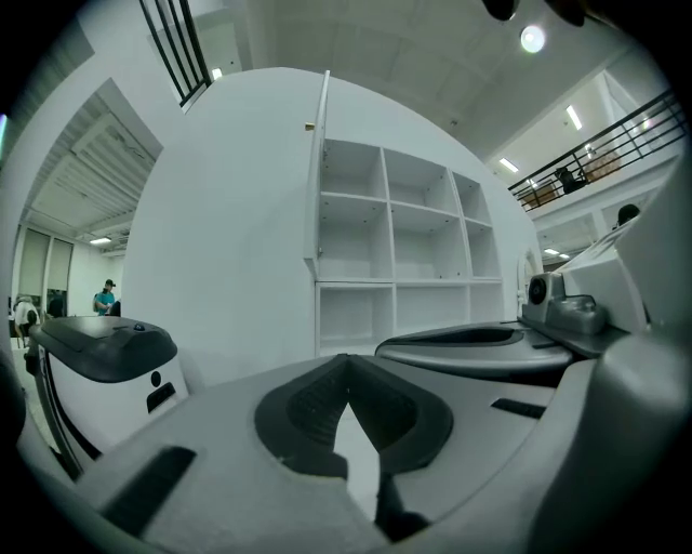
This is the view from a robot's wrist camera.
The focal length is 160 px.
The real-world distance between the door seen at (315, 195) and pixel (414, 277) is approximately 74.4 cm.
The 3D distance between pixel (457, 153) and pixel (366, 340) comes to 180.9 cm.
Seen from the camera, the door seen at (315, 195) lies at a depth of 26.0 cm.
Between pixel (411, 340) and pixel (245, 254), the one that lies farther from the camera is pixel (245, 254).
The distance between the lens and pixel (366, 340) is 71.3 cm.
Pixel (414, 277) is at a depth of 85.2 cm.
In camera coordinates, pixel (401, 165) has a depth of 75.1 cm.
